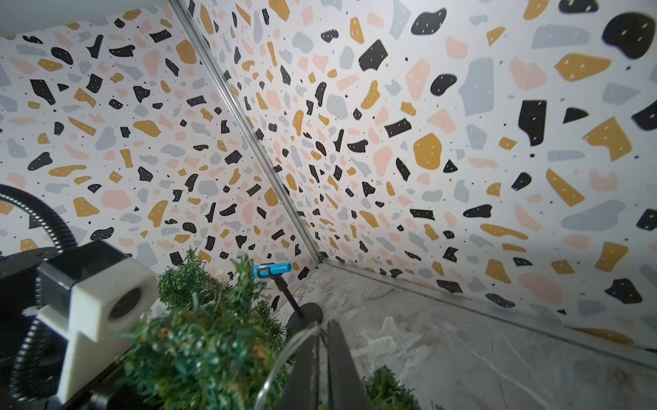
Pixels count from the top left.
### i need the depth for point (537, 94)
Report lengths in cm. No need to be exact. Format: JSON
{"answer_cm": 29}

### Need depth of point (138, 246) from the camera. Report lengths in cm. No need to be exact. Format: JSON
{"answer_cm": 65}

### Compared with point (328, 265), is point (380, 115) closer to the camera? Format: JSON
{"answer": true}

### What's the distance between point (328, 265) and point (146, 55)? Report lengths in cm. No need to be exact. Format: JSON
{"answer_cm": 84}

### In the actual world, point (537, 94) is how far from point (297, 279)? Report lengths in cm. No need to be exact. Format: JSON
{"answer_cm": 85}

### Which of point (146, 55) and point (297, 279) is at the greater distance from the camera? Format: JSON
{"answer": "point (297, 279)"}

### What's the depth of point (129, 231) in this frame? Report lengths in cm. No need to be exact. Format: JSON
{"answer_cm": 65}

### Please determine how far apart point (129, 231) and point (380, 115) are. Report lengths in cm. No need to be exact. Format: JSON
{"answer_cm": 72}

